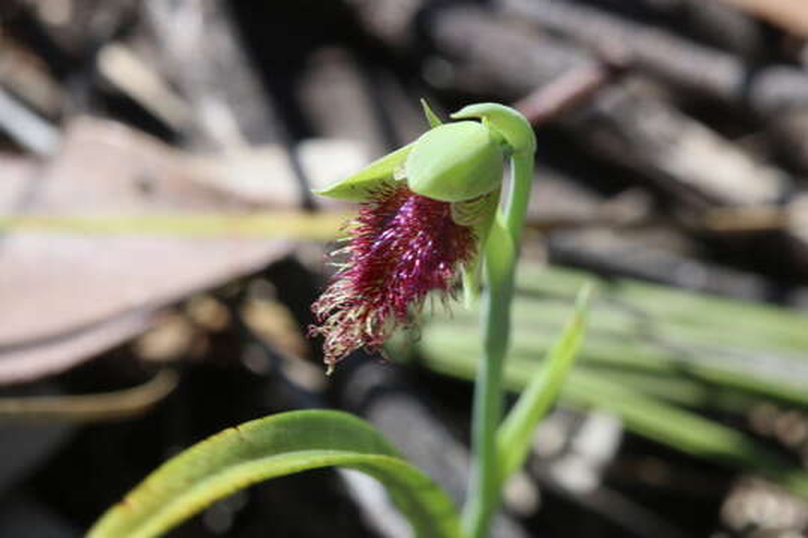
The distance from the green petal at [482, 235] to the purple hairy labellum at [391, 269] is 0.01 m.
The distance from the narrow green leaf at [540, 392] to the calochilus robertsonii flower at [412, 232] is 0.04 m.
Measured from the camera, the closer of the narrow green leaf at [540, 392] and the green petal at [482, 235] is the green petal.
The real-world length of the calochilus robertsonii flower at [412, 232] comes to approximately 0.03 m.
